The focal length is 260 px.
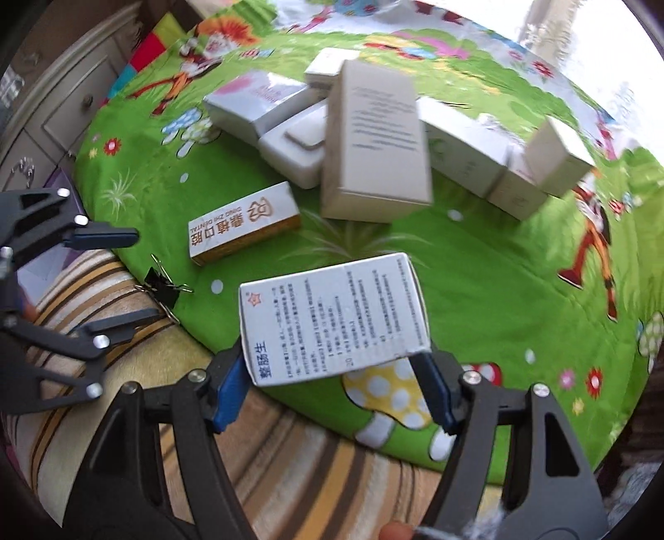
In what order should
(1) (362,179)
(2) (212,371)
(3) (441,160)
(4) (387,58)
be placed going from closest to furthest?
(2) (212,371)
(1) (362,179)
(3) (441,160)
(4) (387,58)

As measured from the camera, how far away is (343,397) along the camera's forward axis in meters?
0.13

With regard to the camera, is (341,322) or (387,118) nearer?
(341,322)

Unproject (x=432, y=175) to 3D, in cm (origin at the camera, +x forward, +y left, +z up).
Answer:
(18.7, -7.8, 6.6)

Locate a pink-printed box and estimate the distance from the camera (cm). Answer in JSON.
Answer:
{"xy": [253, 100], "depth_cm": 18.0}

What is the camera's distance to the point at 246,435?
109mm

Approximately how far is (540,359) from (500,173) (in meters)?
0.14

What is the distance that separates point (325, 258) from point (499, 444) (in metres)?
0.18

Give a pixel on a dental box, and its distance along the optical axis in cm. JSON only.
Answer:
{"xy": [244, 224], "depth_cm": 15.7}

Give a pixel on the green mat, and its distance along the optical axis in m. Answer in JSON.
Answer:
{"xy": [477, 270], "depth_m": 0.159}

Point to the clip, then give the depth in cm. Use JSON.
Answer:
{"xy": [161, 286], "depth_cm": 14.4}

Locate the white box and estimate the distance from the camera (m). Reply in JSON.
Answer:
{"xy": [336, 320], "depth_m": 0.087}

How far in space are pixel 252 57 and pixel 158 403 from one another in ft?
1.41

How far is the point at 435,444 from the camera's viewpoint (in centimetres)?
11.9

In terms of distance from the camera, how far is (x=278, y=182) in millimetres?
188

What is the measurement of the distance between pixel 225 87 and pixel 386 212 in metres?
0.20

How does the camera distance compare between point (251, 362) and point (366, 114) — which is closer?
point (251, 362)

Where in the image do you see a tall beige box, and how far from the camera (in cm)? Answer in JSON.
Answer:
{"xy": [374, 138], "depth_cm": 12.0}

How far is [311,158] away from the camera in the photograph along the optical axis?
16.6 cm

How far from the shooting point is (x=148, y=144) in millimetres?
218

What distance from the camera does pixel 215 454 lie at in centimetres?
4.5

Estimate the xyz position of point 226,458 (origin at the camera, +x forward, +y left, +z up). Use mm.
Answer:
(92, 56, -103)

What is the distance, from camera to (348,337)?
0.281 ft
